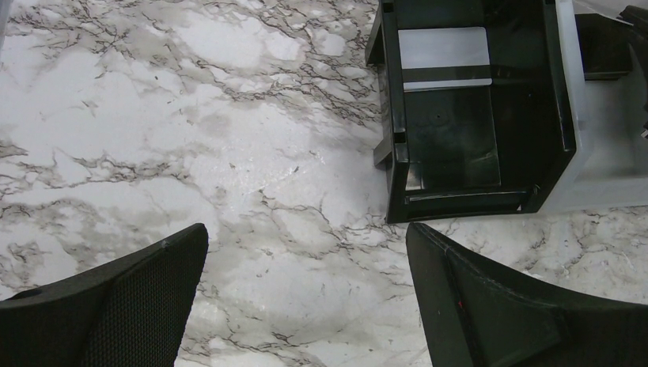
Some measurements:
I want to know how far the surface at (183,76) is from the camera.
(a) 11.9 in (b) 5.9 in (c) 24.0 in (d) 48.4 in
(a) 11.9 in
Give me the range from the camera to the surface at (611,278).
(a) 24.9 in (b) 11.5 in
(b) 11.5 in
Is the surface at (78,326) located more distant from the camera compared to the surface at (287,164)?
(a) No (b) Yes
(a) No
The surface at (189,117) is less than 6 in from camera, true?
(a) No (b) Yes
(a) No
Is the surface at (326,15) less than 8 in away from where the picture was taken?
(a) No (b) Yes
(a) No
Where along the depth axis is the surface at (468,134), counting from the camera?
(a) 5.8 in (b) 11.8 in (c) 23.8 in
(b) 11.8 in
